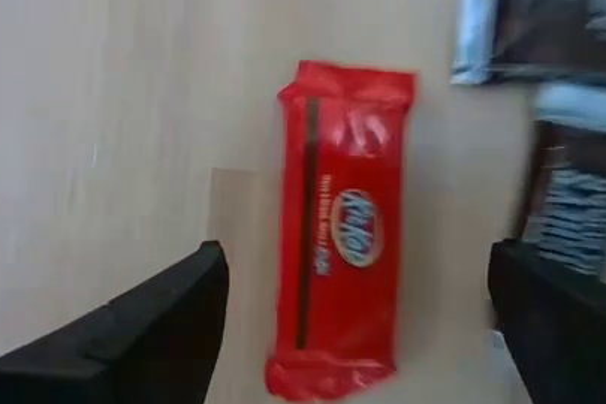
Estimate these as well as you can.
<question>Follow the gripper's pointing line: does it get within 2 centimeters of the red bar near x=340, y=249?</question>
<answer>Yes</answer>
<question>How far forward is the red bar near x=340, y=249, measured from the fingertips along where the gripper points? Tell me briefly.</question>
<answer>To be level with the red bar near x=340, y=249, the gripper must still advance 19 millimeters.</answer>
